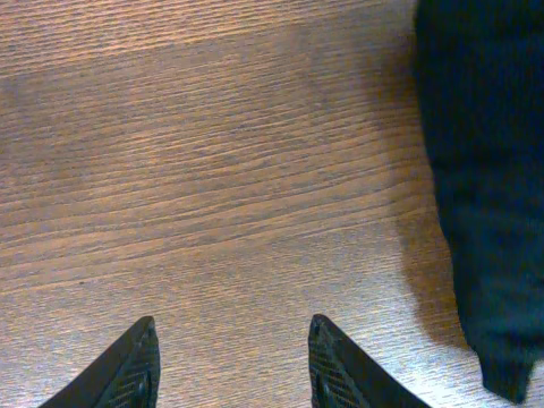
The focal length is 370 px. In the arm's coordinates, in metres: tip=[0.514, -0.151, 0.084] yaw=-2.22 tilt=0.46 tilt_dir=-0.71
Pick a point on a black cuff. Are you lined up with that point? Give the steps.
Black cuff: pixel (506, 374)
Where the gripper would land: (228, 272)
Gap right in the image ≈ 0.134 m
Gap up in the image ≈ -0.046 m
Image right, in the arm's axes = (cos(yaw), sin(yaw)) = (cos(-2.22), sin(-2.22)) = (-0.605, -0.797)
Image up, in the arm's axes = (-sin(yaw), cos(yaw)) = (0.797, -0.605)
Move = gap right × image right + gap up × image up = 0.134 × (-0.605, -0.797) + (-0.046) × (0.797, -0.605) = (-0.118, -0.079) m
Target = tip + move = (0.514, -0.151) + (-0.118, -0.079) = (0.396, -0.230) m
Length of the move = √((-0.118)² + (-0.079)²) = 0.142 m
Lined up (within 0.02 m)? 0.142 ≥ 0.02, so no
